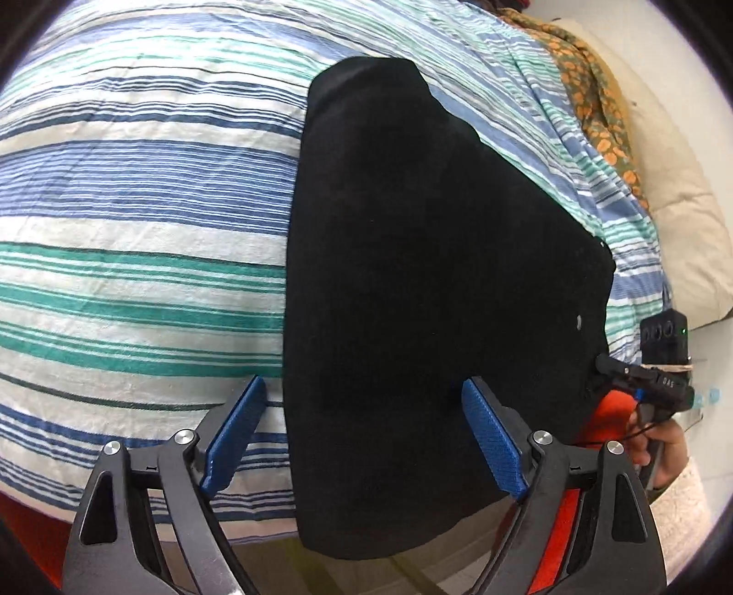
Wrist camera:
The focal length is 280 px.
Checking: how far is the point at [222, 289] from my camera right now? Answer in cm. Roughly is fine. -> Approx. 11 cm.
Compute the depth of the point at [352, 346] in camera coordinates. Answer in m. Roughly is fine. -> Approx. 0.11 m.
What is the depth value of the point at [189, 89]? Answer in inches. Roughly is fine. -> Approx. 5 in.
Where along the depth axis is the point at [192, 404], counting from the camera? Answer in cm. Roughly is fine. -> Approx. 9 cm.
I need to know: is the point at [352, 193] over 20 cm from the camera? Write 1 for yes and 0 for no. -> 0
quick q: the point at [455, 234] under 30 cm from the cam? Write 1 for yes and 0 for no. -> 1
